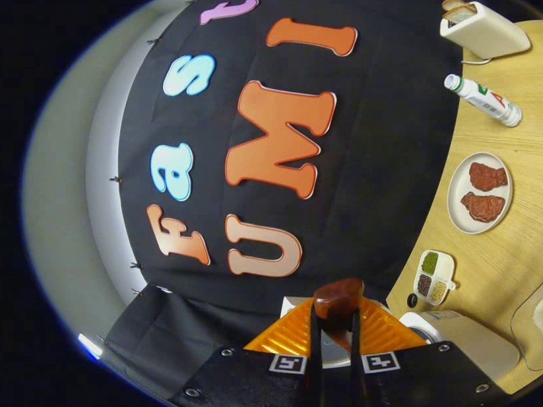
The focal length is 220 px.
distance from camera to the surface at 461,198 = 38.0 centimeters.
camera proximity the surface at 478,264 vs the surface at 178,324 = The surface at 478,264.
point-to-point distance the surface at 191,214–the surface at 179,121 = 41.1 centimeters.
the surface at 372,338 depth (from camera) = 7.2 centimeters.
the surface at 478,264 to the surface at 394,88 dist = 62.6 centimeters.
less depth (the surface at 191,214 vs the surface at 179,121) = The surface at 179,121.
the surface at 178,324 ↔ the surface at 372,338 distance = 112.4 centimeters.
